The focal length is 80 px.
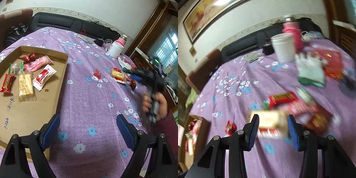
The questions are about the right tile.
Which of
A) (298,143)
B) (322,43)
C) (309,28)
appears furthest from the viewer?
(309,28)

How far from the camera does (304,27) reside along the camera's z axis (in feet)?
3.100

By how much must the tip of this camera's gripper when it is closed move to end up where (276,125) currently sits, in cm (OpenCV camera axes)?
(0.6, 2.1, 1.6)

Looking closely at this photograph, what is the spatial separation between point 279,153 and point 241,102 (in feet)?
0.589

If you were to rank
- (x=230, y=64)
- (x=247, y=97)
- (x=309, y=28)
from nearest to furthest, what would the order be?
(x=247, y=97)
(x=230, y=64)
(x=309, y=28)

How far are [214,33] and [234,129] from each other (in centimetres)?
203.1

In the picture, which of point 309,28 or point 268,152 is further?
point 309,28

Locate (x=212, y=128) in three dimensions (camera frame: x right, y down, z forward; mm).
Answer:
(-190, 129, 222)

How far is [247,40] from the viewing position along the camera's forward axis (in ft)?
4.048

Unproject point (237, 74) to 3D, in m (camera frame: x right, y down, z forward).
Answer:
(-0.148, -0.071, 0.397)

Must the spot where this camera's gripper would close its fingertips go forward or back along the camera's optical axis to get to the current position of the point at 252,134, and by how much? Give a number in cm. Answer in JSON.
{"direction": "back", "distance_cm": 4.8}

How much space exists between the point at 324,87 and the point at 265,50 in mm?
345

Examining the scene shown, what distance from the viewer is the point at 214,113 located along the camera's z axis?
264mm

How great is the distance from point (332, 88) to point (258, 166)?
9.93 inches

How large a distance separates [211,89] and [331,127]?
55.8 cm

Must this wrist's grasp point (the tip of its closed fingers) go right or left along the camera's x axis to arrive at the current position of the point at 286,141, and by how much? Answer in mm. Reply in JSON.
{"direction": "right", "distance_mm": 27}

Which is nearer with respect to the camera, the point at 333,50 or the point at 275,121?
the point at 275,121

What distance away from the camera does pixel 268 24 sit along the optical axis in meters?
1.167

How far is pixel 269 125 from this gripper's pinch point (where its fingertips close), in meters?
0.031

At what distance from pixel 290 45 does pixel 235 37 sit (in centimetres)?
160.1

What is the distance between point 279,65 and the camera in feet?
1.022

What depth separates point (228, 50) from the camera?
1.379m

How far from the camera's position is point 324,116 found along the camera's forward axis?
0.115m

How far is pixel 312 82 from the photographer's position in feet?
0.634

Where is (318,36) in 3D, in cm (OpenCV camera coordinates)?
(58.7, -63.4, 71.1)

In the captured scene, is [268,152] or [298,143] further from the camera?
[268,152]

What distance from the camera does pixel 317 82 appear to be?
187 mm
